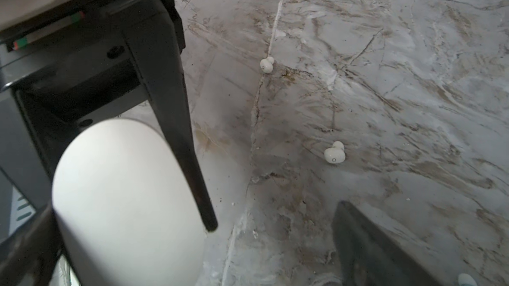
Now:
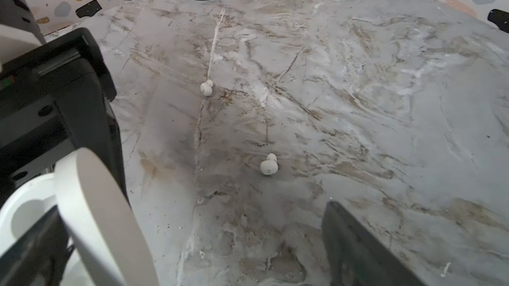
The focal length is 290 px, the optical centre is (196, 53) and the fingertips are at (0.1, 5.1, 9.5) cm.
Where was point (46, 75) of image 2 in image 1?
[115, 14]
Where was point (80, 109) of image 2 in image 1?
[151, 53]
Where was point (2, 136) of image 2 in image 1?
[71, 75]
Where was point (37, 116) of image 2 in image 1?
[106, 57]
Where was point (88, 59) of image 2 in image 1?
out of view
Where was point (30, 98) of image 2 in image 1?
[101, 35]
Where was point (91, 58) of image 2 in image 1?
out of view
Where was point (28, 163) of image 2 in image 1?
[93, 111]
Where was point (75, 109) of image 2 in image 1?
[146, 52]
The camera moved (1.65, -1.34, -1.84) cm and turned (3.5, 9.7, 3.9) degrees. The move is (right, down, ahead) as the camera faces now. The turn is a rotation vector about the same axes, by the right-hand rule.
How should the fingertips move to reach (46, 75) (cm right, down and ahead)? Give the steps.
Same point in image 1: (115, 14)
Lens distortion: small, but non-square pixels can throw off triangulation
Estimated depth: about 13.7 cm
Right of the camera = (x - centre x) * depth / focal length = (46 - 196) * 13.7 / 290 = -7.1 cm
Down from the camera = (y - centre y) * depth / focal length = (75 - 53) * 13.7 / 290 = 1.0 cm
Offset = (right, down, depth) - fingertips = (-7.1, 1.0, 13.7) - (0.1, 5.1, 9.5) = (-7.2, -4.1, 4.2) cm
Would the fingertips close on that exact spot? no
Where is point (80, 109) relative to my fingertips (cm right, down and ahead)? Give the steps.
Same point in image 1: (151, 53)
Lens distortion: small, but non-square pixels can throw off triangulation
Estimated depth: about 13.3 cm
Right of the camera: about -5.3 cm
Down from the camera: about 2.4 cm
Offset = (right, down, depth) - fingertips = (-5.3, 2.4, 13.3) - (0.1, 5.1, 9.5) = (-5.4, -2.7, 3.8) cm
Would the fingertips close on that exact spot? no
